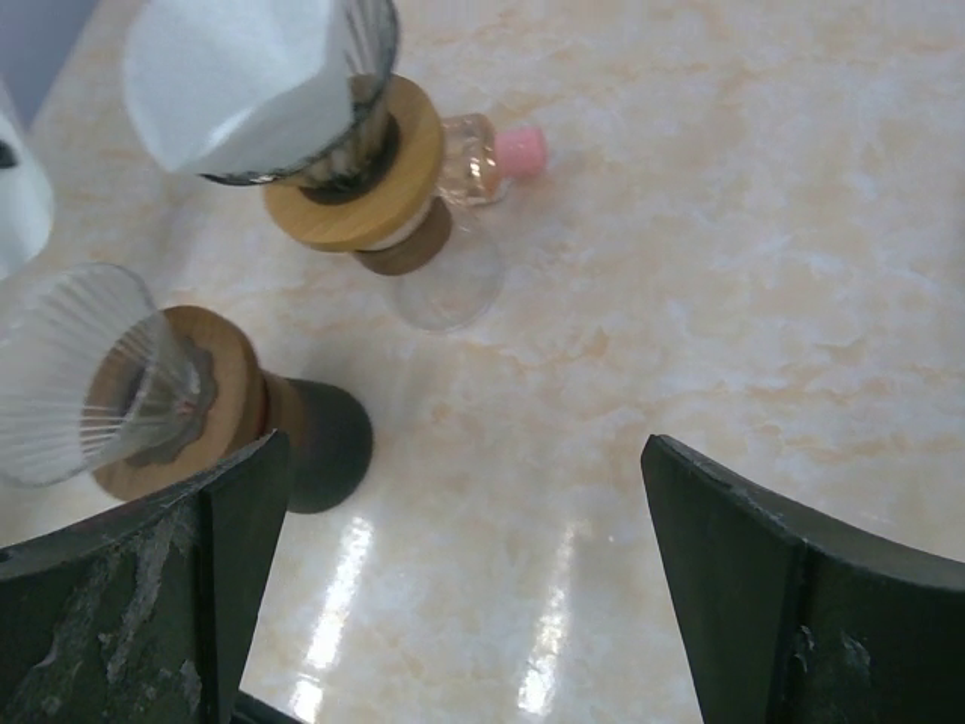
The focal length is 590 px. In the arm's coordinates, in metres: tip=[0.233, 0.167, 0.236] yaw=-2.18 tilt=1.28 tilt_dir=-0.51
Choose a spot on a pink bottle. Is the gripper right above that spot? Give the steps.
Pink bottle: pixel (484, 157)
Spot straight below the gripper: (591, 538)
Offset right in the image ≈ -0.045 m
Offset up in the image ≈ 0.243 m
Image right, in the arm's axes = (cos(yaw), sin(yaw)) = (cos(-2.18), sin(-2.18)) = (-0.572, -0.820)
Image up, in the arm's axes = (-sin(yaw), cos(yaw)) = (0.820, -0.572)
Move = offset right · image right + offset up · image up = -0.045 · (-0.572, -0.820) + 0.243 · (0.820, -0.572) = (0.225, -0.102) m
New position = tip + move = (0.233, 0.167) + (0.225, -0.102) = (0.458, 0.065) m
Length of the move = √(0.225² + (-0.102)²) = 0.247 m
Lined up (within 0.02 m)? 0.247 ≥ 0.02, so no
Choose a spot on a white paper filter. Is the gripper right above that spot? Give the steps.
White paper filter: pixel (235, 86)
Spot straight below the gripper: (591, 538)
Offset right in the image ≈ -0.082 m
Offset up in the image ≈ 0.134 m
Image right, in the arm's axes = (cos(yaw), sin(yaw)) = (cos(-2.18), sin(-2.18)) = (-0.572, -0.820)
Image up, in the arm's axes = (-sin(yaw), cos(yaw)) = (0.820, -0.572)
Move = offset right · image right + offset up · image up = -0.082 · (-0.572, -0.820) + 0.134 · (0.820, -0.572) = (0.157, -0.009) m
New position = tip + move = (0.233, 0.167) + (0.157, -0.009) = (0.390, 0.158) m
Length of the move = √(0.157² + (-0.009)²) = 0.157 m
Lined up (within 0.02 m)? 0.157 ≥ 0.02, so no
